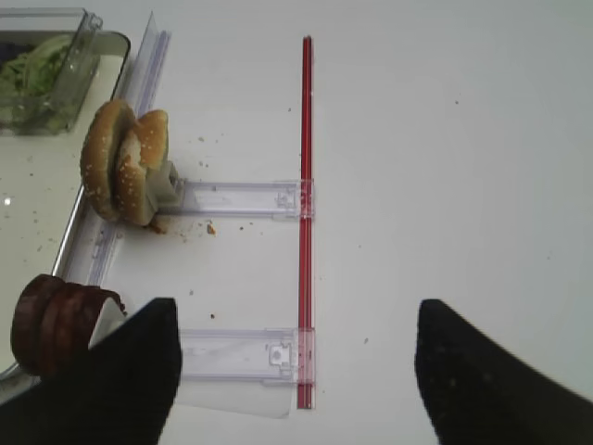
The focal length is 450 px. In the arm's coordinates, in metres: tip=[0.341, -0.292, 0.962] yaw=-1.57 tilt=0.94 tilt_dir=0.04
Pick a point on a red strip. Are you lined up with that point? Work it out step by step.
Red strip: at (306, 324)
Where the gripper would land if lowered vertically: (309, 430)
Offset right in the image ≈ -0.002 m
Offset up in the image ≈ 0.071 m
Image right, in the arm's axes = (cos(yaw), sin(yaw)) = (cos(-1.57), sin(-1.57)) = (0.001, -1.000)
Image up, in the arm's axes = (-sin(yaw), cos(yaw)) = (1.000, 0.001)
Move = offset right × image right + offset up × image up = -0.002 × (0.001, -1.000) + 0.071 × (1.000, 0.001) = (0.071, 0.002) m
New position = tip + move = (0.341, -0.292) + (0.071, 0.002) = (0.412, -0.290) m
Distance to move = √(0.071² + 0.002²) = 0.071 m
Lined up (within 0.02 m)? 0.071 ≥ 0.02, so no
